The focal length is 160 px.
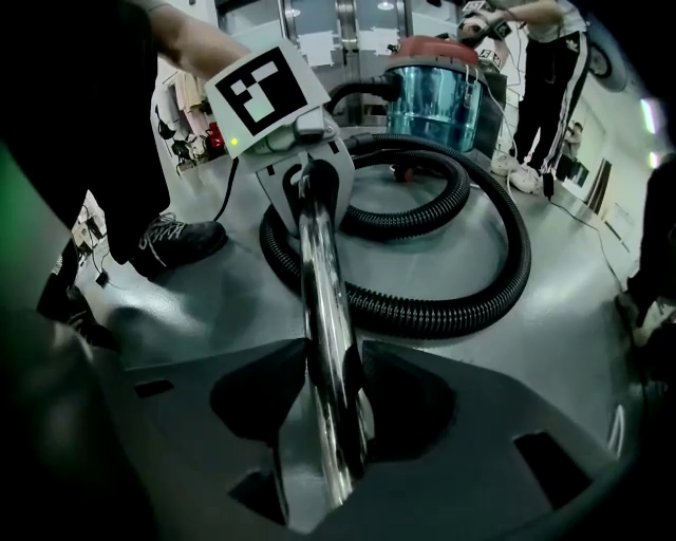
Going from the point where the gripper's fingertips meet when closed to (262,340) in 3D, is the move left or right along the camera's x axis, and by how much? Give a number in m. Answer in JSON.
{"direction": "left", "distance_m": 0.082}

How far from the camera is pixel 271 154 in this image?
0.499 ft

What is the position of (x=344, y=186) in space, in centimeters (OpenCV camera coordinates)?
(1.4, -9.9, 18.9)

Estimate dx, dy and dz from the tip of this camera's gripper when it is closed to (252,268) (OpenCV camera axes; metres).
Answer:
(-0.133, -0.047, 0.154)

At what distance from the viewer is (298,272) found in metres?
0.21

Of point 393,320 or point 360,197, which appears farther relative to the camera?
point 360,197

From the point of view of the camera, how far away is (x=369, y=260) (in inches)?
9.72

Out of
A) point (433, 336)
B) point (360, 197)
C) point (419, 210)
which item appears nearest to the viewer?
point (433, 336)

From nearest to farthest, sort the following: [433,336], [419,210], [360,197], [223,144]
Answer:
[433,336]
[419,210]
[360,197]
[223,144]

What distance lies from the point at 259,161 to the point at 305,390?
0.25 m

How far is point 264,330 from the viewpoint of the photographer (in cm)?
18.9

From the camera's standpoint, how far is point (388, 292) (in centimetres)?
20.8

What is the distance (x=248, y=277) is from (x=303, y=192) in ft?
0.53

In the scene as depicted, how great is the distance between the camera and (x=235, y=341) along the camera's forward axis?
0.588ft

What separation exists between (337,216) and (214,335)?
0.793ft

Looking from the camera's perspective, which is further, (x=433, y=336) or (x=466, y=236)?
(x=466, y=236)

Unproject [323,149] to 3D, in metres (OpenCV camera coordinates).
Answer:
(-0.012, -0.136, 0.163)

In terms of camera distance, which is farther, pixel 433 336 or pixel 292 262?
pixel 292 262

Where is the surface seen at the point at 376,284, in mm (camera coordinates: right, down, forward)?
(60, 27, 217)

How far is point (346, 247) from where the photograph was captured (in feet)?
0.88

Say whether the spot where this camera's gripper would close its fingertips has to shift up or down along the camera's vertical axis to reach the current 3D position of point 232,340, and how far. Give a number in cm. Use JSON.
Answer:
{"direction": "down", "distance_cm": 4.7}

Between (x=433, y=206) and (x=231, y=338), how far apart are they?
1.120ft

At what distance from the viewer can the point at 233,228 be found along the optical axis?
1.161 feet

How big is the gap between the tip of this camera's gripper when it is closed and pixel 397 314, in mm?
93

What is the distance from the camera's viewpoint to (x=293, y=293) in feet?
0.73

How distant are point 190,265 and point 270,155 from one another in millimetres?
300

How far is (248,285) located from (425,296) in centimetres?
26.3
